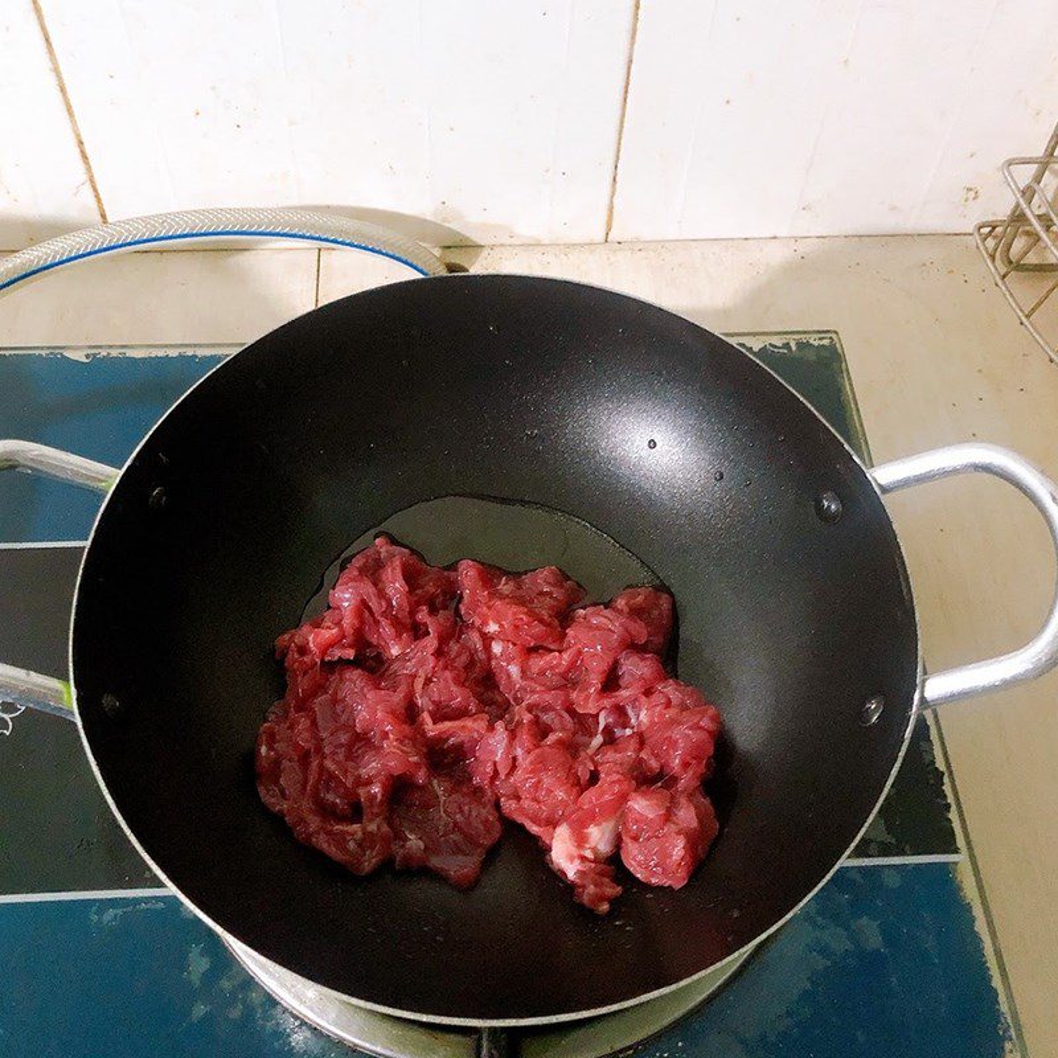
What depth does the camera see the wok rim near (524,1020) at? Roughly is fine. About 549 millimetres
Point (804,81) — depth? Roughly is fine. About 793 millimetres
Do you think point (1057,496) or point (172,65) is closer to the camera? Point (1057,496)
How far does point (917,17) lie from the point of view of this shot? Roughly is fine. About 764 millimetres
